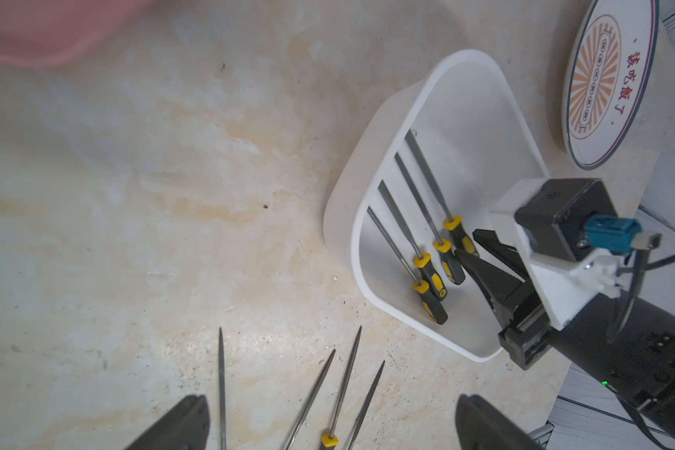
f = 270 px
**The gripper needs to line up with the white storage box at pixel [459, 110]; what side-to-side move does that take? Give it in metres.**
Compared with the fingertips, the white storage box at pixel [459, 110] sits off to the side by 0.105 m right.

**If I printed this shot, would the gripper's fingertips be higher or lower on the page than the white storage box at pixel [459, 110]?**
The gripper's fingertips are lower in the shot.

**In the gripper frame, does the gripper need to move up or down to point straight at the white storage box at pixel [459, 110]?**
In the gripper's frame, the vertical direction toward the white storage box at pixel [459, 110] is up.

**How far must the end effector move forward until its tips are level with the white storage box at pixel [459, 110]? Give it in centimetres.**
The fingertips would draw even with the white storage box at pixel [459, 110] after a forward move of 16.3 cm.

